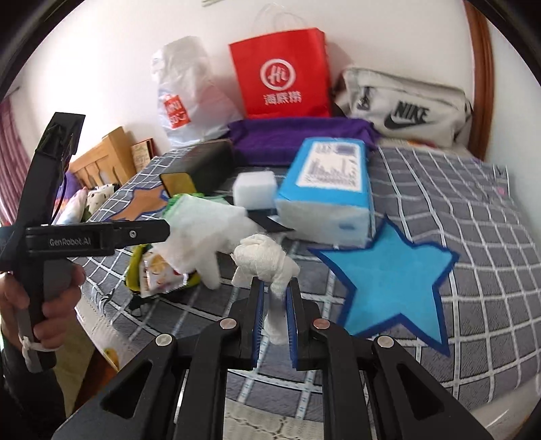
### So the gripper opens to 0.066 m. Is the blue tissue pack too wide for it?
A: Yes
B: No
A

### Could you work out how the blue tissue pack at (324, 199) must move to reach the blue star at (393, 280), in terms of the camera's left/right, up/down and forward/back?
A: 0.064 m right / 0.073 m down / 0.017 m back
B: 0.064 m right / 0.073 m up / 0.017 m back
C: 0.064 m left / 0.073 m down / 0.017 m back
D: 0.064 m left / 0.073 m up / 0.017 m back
A

